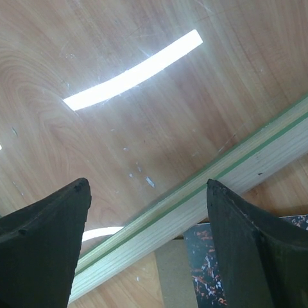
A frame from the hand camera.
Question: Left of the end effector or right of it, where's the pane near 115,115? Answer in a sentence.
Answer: In the photo, the pane near 115,115 is found to the left of the gripper.

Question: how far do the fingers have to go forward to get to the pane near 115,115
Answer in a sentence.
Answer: Moving straight along its axis, the tool tip reaches the level of the pane near 115,115 after 0.047 metres.

